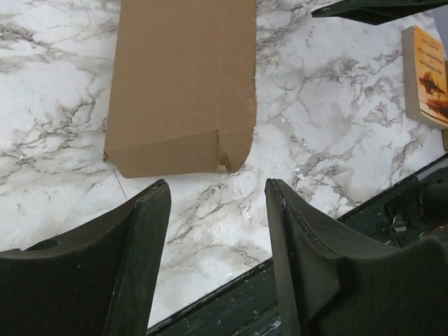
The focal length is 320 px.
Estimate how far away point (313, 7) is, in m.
0.489
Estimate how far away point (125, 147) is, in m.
0.256
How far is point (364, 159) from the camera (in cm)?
48.4
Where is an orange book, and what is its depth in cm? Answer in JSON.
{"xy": [423, 52], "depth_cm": 58.5}
